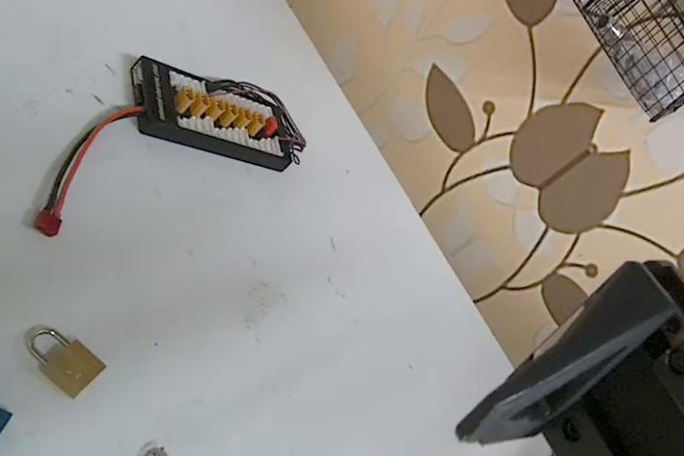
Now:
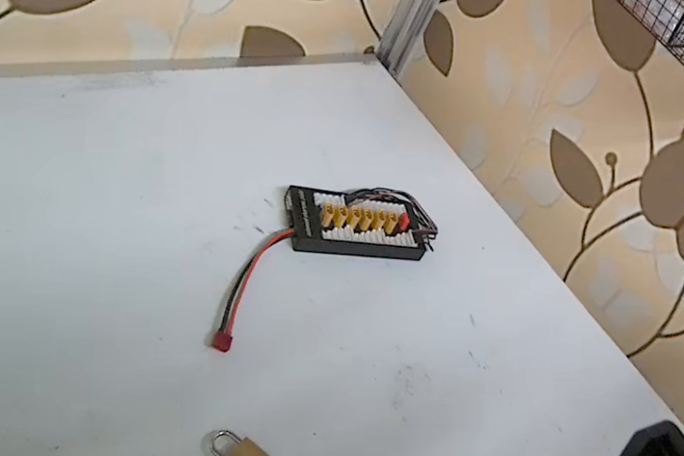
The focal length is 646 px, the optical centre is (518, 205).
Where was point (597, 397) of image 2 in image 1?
[450, 339]
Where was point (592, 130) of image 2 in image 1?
[475, 74]
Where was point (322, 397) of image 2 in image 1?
[167, 304]
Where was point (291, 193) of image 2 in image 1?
[142, 65]
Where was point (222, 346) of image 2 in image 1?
[47, 229]
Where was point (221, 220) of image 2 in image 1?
[51, 78]
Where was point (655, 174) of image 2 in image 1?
[529, 131]
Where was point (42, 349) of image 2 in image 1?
out of view
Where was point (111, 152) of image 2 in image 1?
out of view
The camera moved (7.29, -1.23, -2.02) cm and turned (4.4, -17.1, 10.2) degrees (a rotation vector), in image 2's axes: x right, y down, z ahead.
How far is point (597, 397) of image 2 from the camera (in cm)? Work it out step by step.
In image 1: (450, 339)
Lens distortion: small, but non-square pixels can throw off triangulation
Depth ≈ 70.0 cm
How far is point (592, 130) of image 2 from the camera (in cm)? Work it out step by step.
In image 1: (475, 74)
Lens distortion: small, but non-square pixels can throw off triangulation
Depth ≈ 83.1 cm
